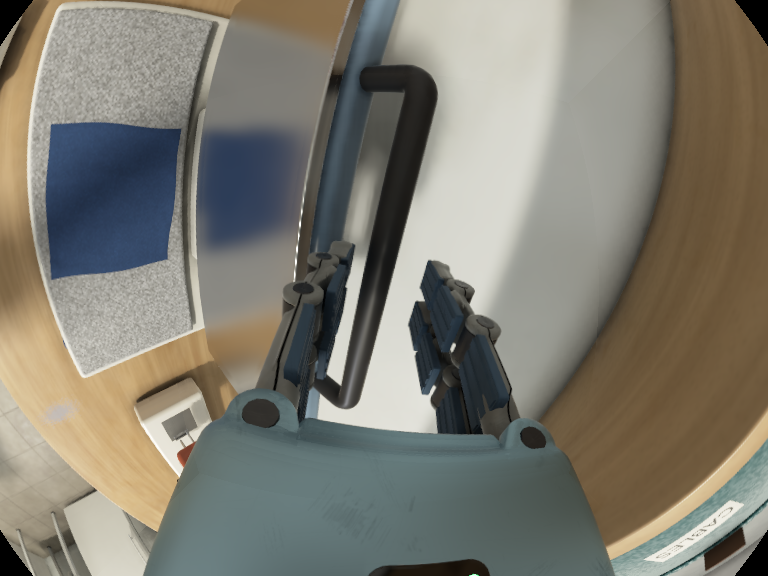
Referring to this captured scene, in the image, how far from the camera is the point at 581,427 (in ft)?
0.595

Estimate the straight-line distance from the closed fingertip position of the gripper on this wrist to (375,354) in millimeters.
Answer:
300

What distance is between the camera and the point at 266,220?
179 mm

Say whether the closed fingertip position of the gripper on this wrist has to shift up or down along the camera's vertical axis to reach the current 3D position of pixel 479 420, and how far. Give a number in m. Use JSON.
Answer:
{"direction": "down", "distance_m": 0.032}

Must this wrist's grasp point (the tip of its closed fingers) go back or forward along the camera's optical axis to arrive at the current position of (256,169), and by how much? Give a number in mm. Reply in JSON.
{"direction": "forward", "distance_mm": 27}

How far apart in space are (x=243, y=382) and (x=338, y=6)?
384mm

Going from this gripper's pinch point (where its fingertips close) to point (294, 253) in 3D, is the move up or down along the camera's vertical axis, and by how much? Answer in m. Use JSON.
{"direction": "up", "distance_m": 0.030}

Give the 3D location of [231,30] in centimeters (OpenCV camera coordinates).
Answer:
(-17.3, -29.2, 17.5)

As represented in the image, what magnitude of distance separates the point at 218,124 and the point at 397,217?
23.1 centimetres

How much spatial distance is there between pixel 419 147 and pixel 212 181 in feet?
0.761

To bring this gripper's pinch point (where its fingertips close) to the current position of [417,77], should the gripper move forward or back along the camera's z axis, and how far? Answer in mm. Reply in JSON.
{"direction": "back", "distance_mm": 39}

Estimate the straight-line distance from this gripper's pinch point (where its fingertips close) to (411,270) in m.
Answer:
0.214

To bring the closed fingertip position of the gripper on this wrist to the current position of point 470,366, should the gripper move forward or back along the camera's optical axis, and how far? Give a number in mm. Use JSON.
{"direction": "back", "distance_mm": 58}

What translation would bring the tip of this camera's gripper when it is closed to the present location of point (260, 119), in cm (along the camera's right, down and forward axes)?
(-9.2, -13.4, 1.4)

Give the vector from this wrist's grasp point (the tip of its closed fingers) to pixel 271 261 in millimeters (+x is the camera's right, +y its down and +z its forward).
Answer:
(-81, -28, 37)

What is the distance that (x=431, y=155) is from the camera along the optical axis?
0.980 feet

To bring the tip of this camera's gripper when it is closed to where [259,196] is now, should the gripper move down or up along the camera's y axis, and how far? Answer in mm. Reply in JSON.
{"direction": "up", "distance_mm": 76}

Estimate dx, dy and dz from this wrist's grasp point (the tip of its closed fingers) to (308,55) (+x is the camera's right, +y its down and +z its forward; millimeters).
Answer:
(-47, -153, -27)

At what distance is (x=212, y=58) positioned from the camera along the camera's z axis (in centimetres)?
24.3

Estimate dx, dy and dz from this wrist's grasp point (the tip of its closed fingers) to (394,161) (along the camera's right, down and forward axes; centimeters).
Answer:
(0.6, -7.3, -1.9)
